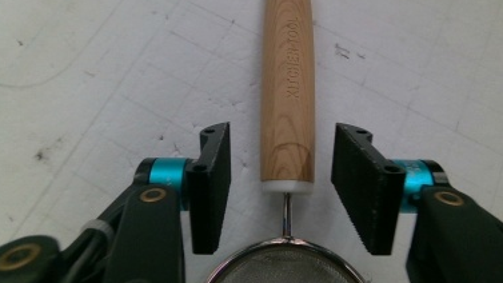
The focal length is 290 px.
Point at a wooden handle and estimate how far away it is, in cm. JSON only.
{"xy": [287, 106], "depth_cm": 11.4}
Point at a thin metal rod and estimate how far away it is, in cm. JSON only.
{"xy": [287, 206], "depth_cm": 11.3}
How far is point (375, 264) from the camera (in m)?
0.12
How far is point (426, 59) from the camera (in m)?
0.14
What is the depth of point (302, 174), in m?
0.11
